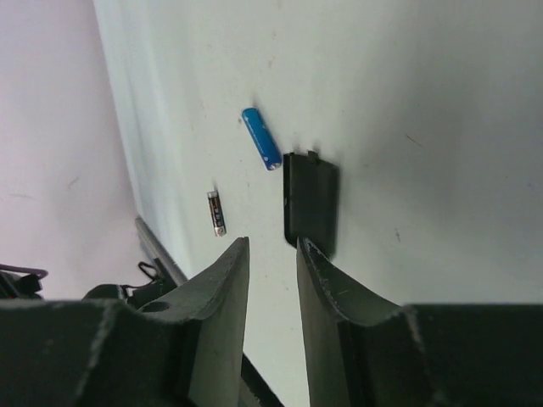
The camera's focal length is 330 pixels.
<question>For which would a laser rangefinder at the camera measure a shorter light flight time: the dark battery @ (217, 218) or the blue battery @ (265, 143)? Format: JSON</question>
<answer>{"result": "the blue battery"}</answer>
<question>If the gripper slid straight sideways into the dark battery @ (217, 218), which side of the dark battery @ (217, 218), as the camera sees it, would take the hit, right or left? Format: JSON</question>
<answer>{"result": "right"}</answer>
